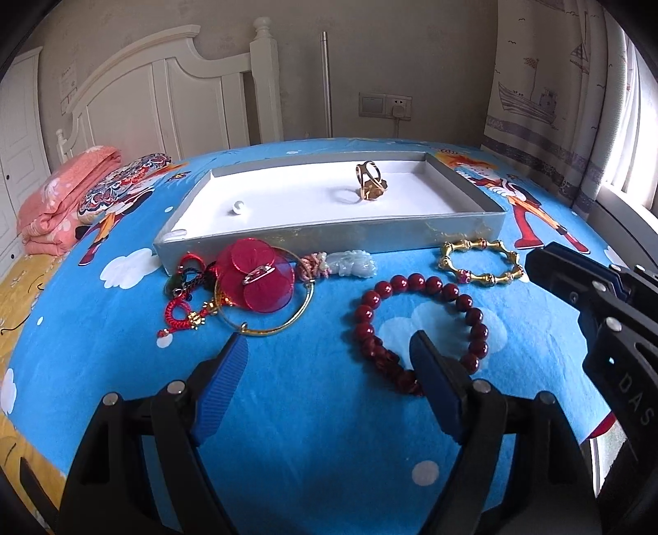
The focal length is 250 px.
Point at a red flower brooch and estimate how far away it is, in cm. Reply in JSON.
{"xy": [254, 275], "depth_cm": 14.3}
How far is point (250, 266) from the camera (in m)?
0.145
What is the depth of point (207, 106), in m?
0.696
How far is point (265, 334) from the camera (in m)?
0.138
